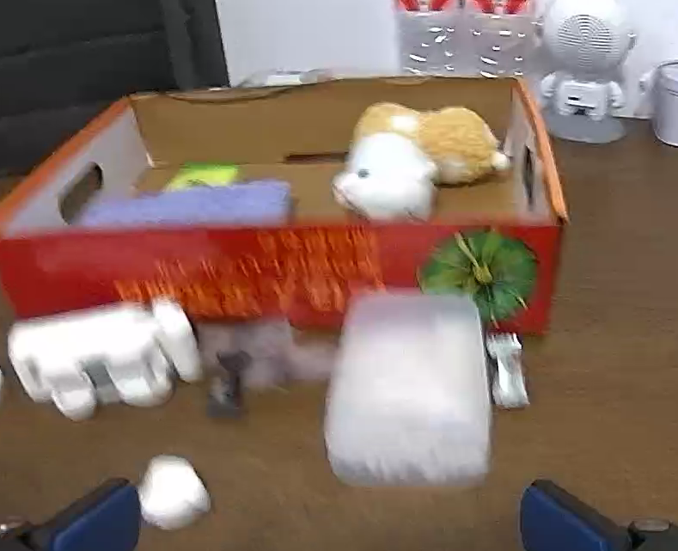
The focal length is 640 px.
Please tell me the depth of the red box at (158, 266) as seen from the camera. I need it in cm.

32.7 centimetres

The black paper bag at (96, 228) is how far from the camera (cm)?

I can't answer that: there isn't a black paper bag in the photo.

Which of the two, the spot at pixel (216, 20) or the spot at pixel (65, 370), is further from the camera?

the spot at pixel (216, 20)

